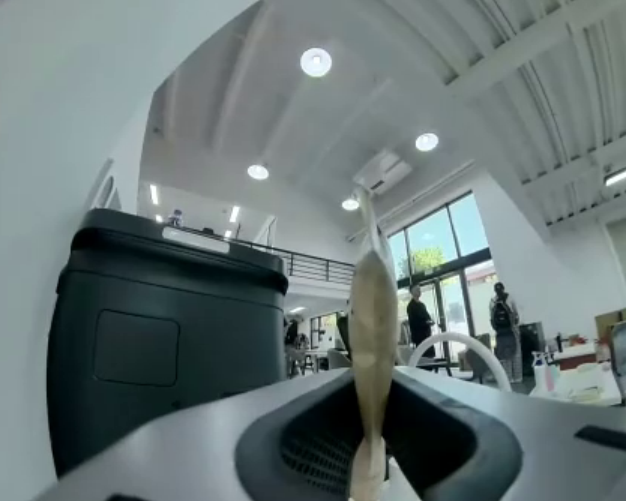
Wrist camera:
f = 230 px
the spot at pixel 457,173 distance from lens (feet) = 15
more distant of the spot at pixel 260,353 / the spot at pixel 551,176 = spot at pixel 551,176
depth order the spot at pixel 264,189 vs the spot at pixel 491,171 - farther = spot at pixel 264,189
